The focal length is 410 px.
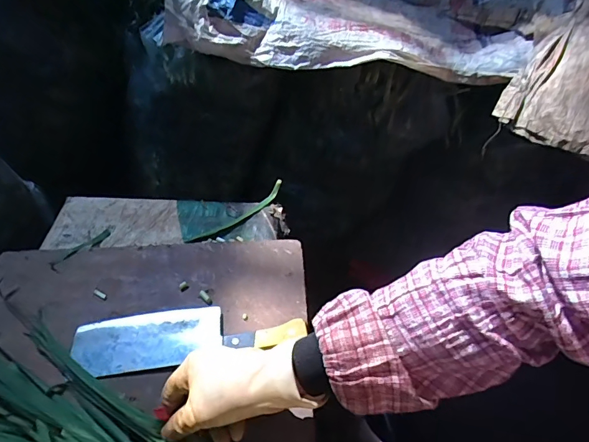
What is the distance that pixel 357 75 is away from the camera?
70.1 centimetres

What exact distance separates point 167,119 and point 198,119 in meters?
0.061

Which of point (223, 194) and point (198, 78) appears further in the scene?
point (223, 194)

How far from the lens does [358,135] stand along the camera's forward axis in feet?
2.512

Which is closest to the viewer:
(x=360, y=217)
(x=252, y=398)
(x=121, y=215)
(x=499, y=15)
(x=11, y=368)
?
(x=252, y=398)

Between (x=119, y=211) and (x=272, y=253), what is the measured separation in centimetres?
25.1

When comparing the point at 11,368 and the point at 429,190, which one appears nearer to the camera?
the point at 11,368

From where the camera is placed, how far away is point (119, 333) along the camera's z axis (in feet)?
1.592

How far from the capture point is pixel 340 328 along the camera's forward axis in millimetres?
341

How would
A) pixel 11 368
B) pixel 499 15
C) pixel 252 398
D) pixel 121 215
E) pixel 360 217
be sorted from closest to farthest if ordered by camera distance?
pixel 252 398 → pixel 11 368 → pixel 121 215 → pixel 499 15 → pixel 360 217

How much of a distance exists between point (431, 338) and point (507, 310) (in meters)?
0.060

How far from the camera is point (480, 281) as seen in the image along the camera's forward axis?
0.313 m

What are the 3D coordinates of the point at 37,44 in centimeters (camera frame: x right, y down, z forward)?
(-53.1, -36.4, 84.8)

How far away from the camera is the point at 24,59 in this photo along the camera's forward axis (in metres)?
0.849

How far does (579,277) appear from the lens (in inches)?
9.92

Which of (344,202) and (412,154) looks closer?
(412,154)

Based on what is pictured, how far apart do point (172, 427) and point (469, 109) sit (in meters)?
0.707

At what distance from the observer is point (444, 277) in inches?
12.69

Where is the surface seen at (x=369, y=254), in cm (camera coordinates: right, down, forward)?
(17.7, 7.9, 97.2)

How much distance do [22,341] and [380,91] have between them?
0.641 metres

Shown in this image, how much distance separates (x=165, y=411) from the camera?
1.291ft

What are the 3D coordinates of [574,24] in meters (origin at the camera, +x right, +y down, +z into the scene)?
(0.434, -0.305, 0.638)

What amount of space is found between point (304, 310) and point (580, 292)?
12.23 inches
